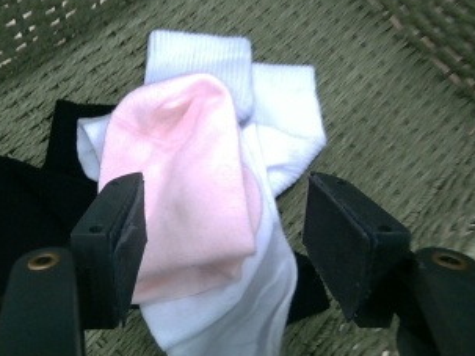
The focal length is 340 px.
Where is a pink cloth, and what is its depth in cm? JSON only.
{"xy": [173, 129], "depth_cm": 17.5}
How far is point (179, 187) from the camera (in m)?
0.149
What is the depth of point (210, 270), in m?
0.146
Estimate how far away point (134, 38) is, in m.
0.234
